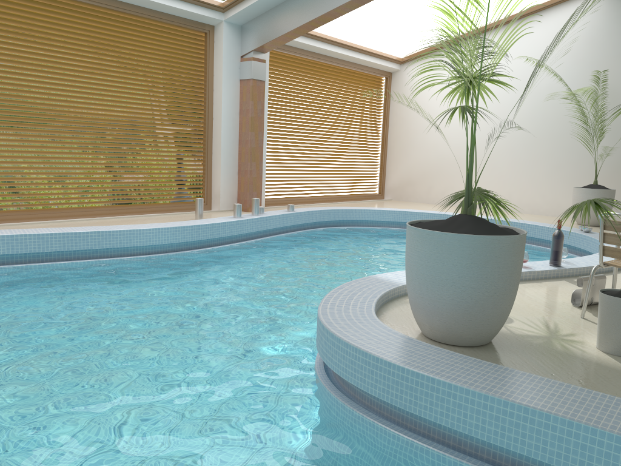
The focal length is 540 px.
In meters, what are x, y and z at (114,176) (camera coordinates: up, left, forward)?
(1.80, 6.20, 17.05)

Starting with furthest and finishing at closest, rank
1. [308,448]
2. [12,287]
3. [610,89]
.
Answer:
[610,89] → [12,287] → [308,448]

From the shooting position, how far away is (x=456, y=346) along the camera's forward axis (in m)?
2.97

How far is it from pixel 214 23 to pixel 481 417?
26.0 feet

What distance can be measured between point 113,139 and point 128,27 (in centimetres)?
167

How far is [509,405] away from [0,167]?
6.78 m

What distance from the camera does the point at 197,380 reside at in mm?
3006

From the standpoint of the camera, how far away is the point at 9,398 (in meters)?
2.69

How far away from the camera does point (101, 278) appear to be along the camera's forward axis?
5.22 m

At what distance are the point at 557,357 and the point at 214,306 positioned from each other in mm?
2633

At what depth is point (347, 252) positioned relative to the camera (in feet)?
23.6

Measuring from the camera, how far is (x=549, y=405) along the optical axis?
2115 millimetres

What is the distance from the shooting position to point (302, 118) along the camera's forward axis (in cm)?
1096

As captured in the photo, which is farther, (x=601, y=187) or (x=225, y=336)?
(x=601, y=187)

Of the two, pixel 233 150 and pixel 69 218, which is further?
pixel 233 150

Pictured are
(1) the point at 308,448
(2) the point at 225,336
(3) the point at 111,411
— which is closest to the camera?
(1) the point at 308,448

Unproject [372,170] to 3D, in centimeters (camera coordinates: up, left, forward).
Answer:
(151, -149, 1305)

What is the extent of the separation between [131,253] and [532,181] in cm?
809

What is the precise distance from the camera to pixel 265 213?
8.36 m

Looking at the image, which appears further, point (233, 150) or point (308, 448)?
point (233, 150)

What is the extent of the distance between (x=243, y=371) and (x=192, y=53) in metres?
6.93

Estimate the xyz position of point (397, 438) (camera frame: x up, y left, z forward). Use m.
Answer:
(-0.94, -0.40, 2.47)

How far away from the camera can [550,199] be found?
10.7 meters
